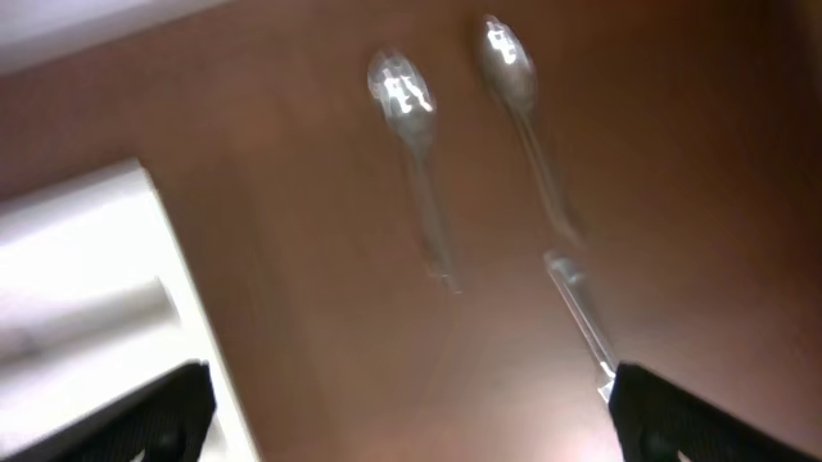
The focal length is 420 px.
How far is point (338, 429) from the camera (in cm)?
36.2
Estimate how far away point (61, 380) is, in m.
0.353
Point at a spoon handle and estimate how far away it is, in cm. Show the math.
Location: (552, 194)
Opposite edges: (523, 112), (568, 237)
Size in the image = √((568 - 523)² + (237 - 112)²) = 133 px
Actual size ≈ 12.0 cm
Depth = focal length · actual size / size in the image = 420 · 12.0 / 133 = 37.9 cm
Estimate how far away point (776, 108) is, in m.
0.383
